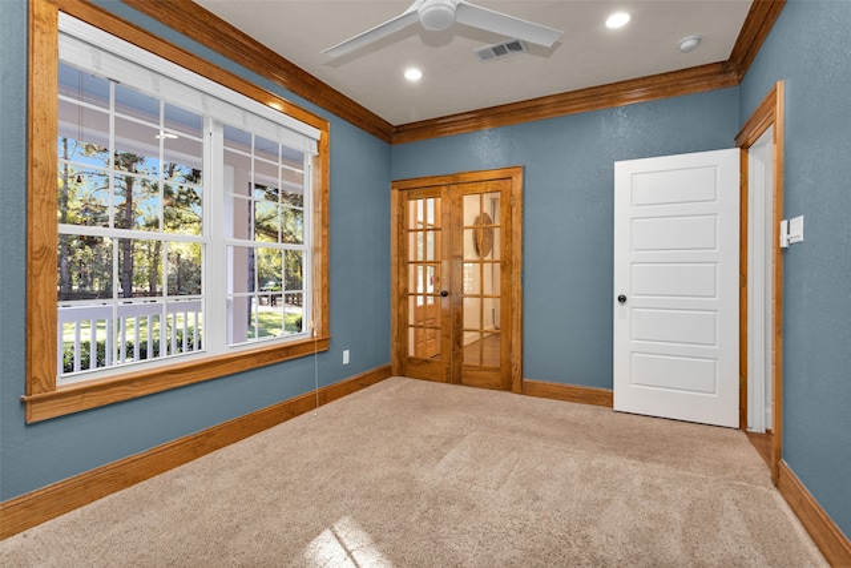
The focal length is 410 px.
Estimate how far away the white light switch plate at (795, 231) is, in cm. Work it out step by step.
Endpoints: (796, 216), (796, 243)
Actual size ≈ 13.1 cm
Apparent size = 243 - 216 = 27 px
Depth = focal length · actual size / apparent size = 410 · 13.1 / 27 = 198.9 cm
